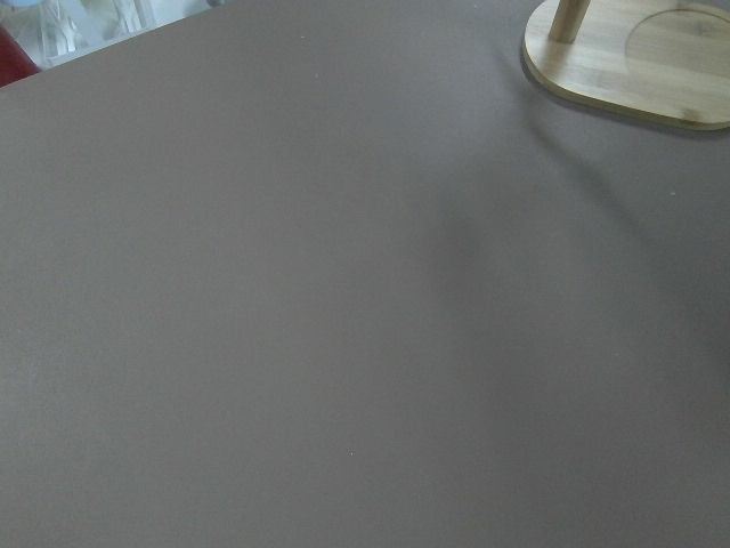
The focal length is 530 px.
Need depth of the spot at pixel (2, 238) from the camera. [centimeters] approx. 45.2 centimeters
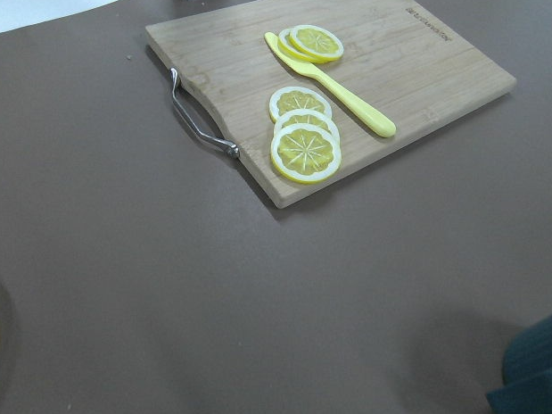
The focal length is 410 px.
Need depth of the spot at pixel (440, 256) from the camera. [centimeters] approx. 33.2 centimeters
